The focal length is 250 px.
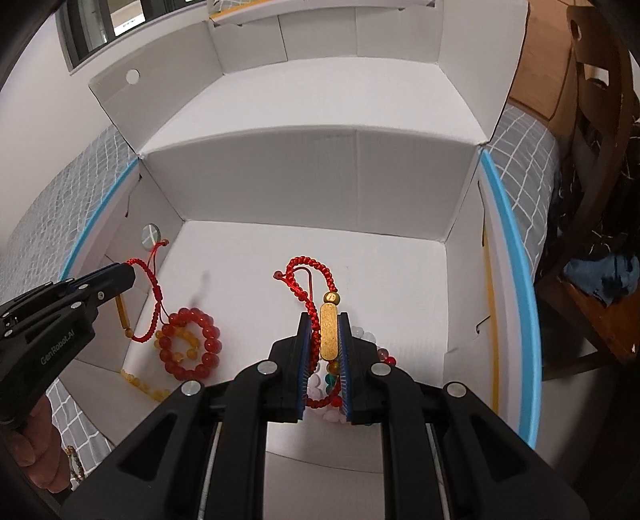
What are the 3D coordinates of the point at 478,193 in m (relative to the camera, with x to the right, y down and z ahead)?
(0.106, -0.047, 0.145)

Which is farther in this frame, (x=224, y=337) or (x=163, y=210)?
(x=163, y=210)

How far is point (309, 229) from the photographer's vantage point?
0.258 m

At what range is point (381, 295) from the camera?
213 millimetres

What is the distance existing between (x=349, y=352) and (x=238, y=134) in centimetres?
17.8

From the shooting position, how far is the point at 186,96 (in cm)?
24.0

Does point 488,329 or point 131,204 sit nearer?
point 488,329

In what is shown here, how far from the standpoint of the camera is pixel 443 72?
0.216m

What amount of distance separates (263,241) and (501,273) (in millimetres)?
221

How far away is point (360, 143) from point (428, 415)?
0.548 feet

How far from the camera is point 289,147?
17.5 cm

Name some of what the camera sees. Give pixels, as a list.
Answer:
- red bead bracelet (190, 344)

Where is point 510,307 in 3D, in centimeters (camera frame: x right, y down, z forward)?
(8.8, 2.2, 9.2)

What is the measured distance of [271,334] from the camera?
0.203 metres

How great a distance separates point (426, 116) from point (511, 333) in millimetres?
158

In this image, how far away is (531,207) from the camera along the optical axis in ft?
0.829

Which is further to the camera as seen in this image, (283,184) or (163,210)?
(163,210)

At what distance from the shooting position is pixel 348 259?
235 millimetres
